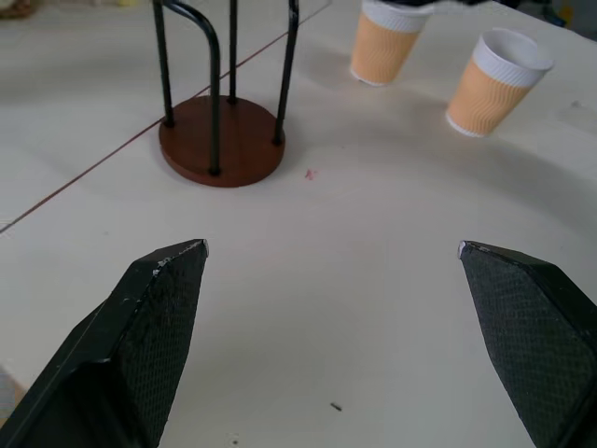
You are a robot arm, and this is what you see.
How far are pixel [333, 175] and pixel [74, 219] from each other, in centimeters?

19.1 centimeters

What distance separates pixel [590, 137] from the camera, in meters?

0.411 meters

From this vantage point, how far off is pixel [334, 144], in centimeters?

32.5 centimeters

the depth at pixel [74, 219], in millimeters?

241 millimeters

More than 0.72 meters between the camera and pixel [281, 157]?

no

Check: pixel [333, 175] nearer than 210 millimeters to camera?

no

